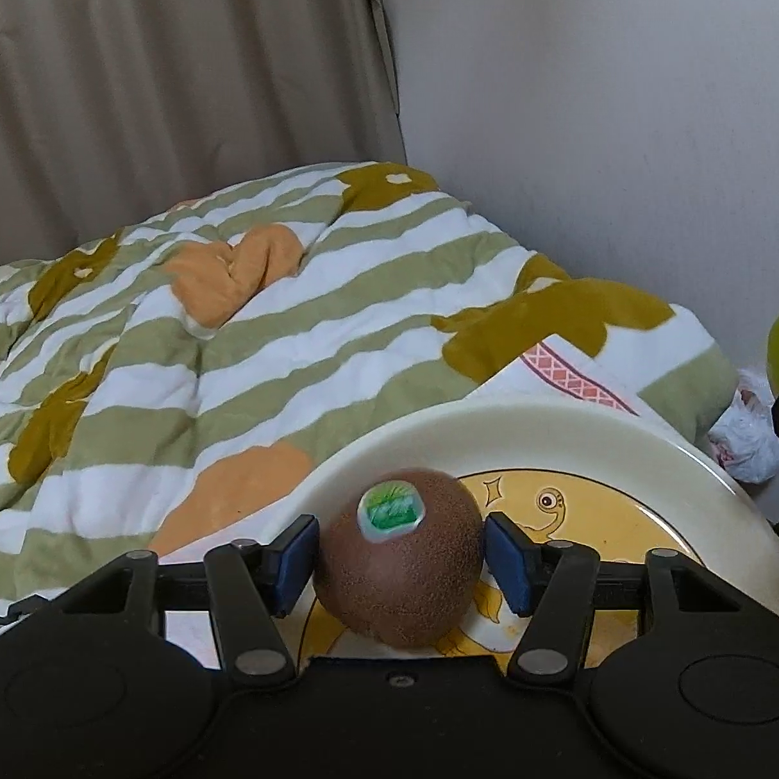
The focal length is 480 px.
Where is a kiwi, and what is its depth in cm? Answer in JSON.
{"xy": [403, 590], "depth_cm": 13.4}
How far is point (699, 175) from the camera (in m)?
0.482
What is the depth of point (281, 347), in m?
0.574
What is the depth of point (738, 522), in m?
0.149
